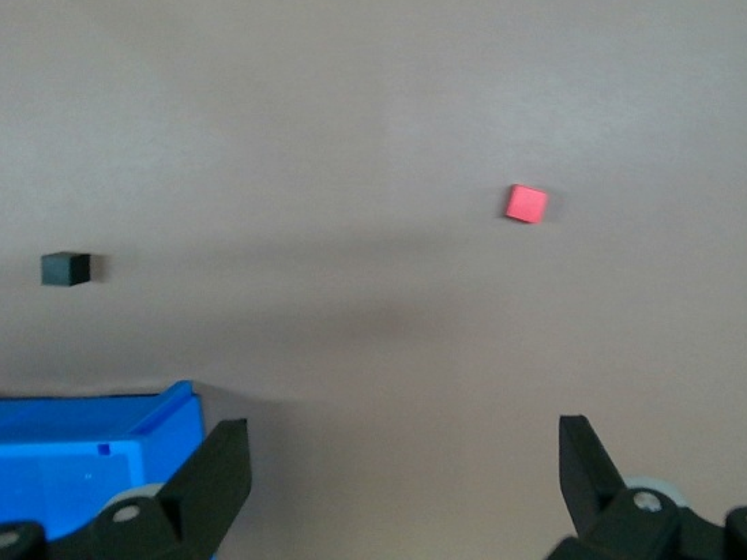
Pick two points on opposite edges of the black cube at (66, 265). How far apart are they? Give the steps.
Physical size ~ 4.0 cm
Edge pixels: (66, 252), (66, 286)
Size in pixels = 286 - 252 = 34 px
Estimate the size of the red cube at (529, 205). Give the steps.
Physical size ~ 4.0 cm
Edge pixels: (508, 199), (543, 209)
Size in pixels = sqrt((543 - 508)**2 + (209 - 199)**2) = 36 px
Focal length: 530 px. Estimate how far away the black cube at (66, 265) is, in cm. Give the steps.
Depth = focal length * physical size / size in pixels = 530 * 4.0 / 34 = 62.4 cm
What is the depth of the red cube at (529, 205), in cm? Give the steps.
Depth = focal length * physical size / size in pixels = 530 * 4.0 / 36 = 58.9 cm
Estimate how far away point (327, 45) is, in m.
0.585
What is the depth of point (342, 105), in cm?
59.4
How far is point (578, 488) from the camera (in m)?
0.128
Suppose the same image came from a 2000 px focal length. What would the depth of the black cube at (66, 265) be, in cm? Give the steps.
Depth = focal length * physical size / size in pixels = 2000 * 4.0 / 34 = 235.3 cm
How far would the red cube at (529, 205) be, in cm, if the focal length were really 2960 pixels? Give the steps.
Depth = focal length * physical size / size in pixels = 2960 * 4.0 / 36 = 328.9 cm
